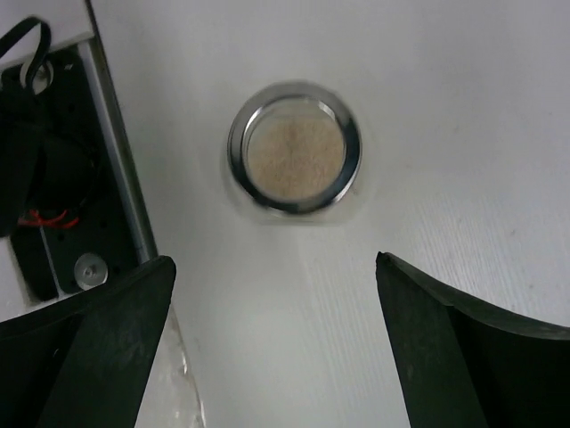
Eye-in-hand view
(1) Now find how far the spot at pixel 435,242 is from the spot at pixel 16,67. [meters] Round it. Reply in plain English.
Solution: The 3D distance between the spot at pixel 16,67 and the spot at pixel 435,242 comes to 0.38 m.
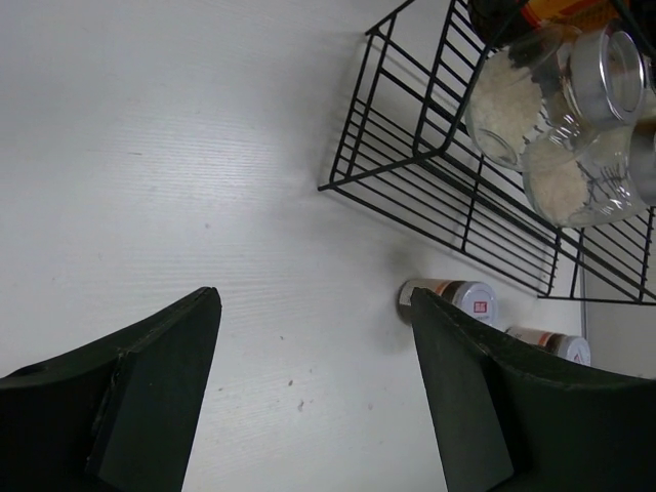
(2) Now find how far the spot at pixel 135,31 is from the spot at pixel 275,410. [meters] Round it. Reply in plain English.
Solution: The 3D distance between the spot at pixel 275,410 and the spot at pixel 135,31 comes to 0.36 m.
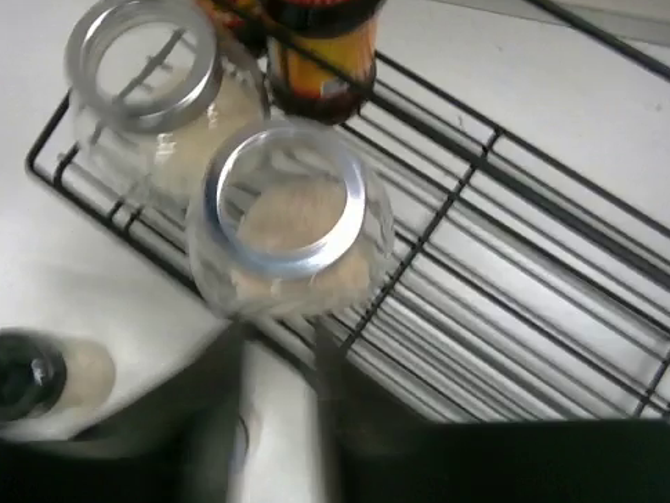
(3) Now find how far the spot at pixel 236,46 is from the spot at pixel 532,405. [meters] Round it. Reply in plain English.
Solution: The 3D distance between the spot at pixel 532,405 and the spot at pixel 236,46 comes to 0.35 m.
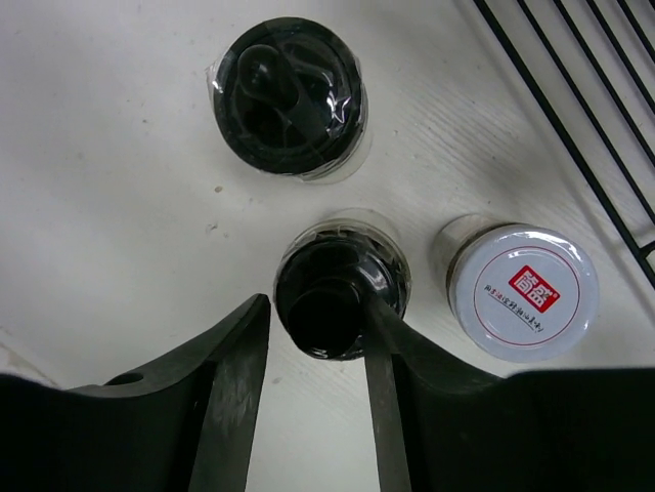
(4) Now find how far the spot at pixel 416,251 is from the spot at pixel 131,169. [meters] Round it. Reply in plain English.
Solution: The 3D distance between the spot at pixel 131,169 and the spot at pixel 416,251 comes to 0.21 m.
